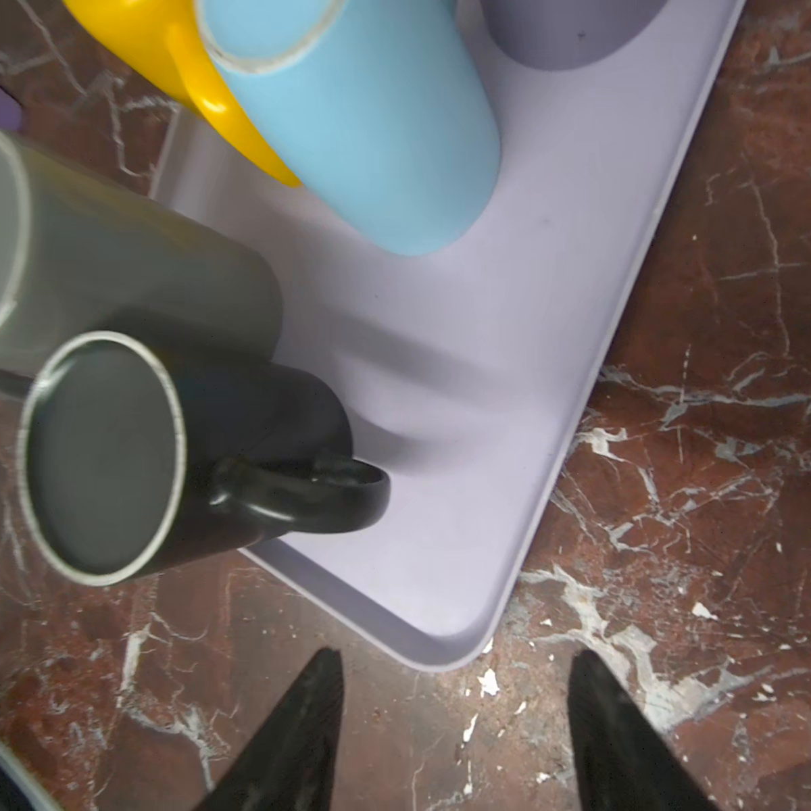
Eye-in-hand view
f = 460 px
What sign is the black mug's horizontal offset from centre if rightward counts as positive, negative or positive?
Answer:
negative
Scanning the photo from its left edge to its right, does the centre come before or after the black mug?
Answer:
after
